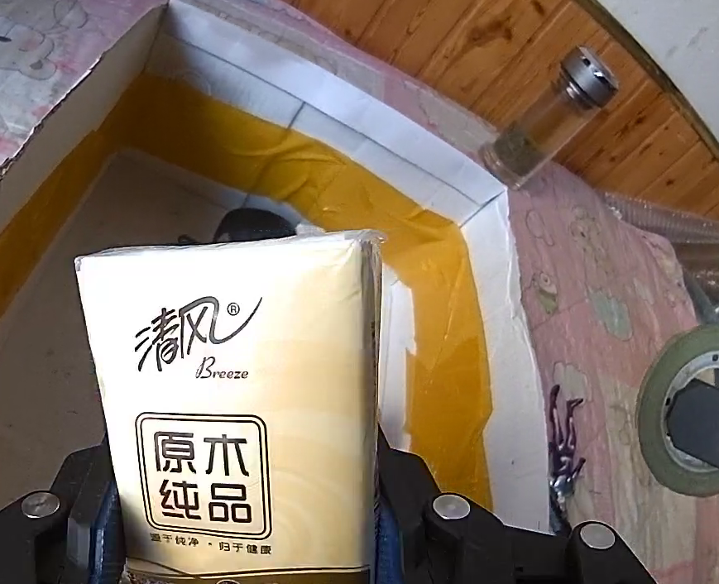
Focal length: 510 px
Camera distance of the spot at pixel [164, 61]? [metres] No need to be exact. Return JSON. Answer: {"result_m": 0.24}
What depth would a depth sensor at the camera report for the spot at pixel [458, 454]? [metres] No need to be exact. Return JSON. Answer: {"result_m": 0.24}
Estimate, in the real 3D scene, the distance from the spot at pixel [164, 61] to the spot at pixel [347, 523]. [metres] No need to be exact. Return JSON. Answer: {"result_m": 0.25}
